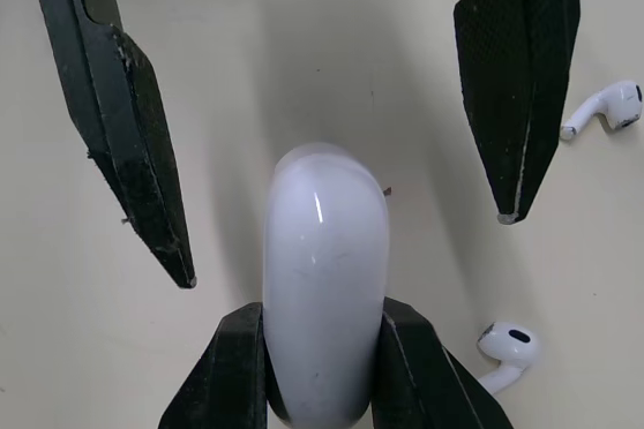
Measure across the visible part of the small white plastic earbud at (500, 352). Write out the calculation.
Real size: about 1.9 cm
Edges: (482, 333), (521, 374)
Size in pixels = sqrt((521 - 482)^2 + (374 - 333)^2) = 57 px
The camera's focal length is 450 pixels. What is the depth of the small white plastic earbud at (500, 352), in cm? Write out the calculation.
Distance = focal length * real size / size in pixels = 450 * 1.9 / 57 = 15.0 cm
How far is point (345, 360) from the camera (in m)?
0.074
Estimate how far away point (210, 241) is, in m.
0.180
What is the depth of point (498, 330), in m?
0.158
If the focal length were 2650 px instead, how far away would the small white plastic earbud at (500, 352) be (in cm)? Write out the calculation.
Distance = focal length * real size / size in pixels = 2650 * 1.9 / 57 = 88.3 cm
